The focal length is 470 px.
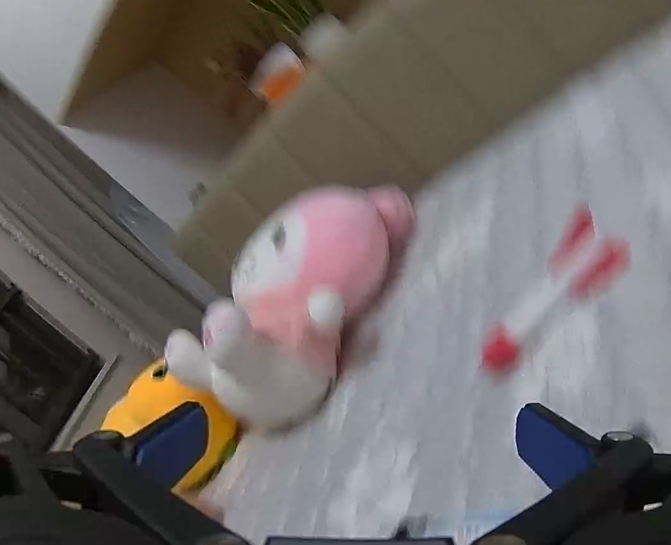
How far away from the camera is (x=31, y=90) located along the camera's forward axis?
1.287m

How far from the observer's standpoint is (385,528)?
420 mm

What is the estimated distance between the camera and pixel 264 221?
116.6cm

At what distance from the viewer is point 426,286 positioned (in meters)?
0.712

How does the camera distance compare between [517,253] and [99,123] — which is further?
[99,123]

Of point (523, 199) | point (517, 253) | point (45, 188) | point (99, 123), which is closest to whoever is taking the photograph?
point (517, 253)

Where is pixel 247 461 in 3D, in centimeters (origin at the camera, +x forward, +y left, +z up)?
(75.4, 15.1, -31.6)

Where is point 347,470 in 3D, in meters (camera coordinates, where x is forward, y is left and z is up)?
(0.537, -0.013, -0.235)

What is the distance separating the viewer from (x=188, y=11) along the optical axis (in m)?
1.452

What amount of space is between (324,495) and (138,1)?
4.497ft

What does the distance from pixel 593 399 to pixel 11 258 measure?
2132 mm

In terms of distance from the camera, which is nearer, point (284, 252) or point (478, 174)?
point (284, 252)

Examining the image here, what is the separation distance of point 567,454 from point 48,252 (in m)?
2.125

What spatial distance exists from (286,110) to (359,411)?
25.93 inches

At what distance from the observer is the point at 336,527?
47.3 cm

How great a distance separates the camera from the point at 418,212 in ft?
3.145

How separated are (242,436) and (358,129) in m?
0.636

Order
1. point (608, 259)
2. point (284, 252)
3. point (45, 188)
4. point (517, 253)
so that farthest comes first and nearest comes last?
1. point (45, 188)
2. point (284, 252)
3. point (517, 253)
4. point (608, 259)

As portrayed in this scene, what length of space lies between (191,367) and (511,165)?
62.2 centimetres

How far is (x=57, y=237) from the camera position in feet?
6.014

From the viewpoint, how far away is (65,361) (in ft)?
5.795

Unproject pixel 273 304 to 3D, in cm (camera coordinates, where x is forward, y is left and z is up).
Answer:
(72.2, 9.4, -4.8)

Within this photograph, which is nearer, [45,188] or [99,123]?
[99,123]
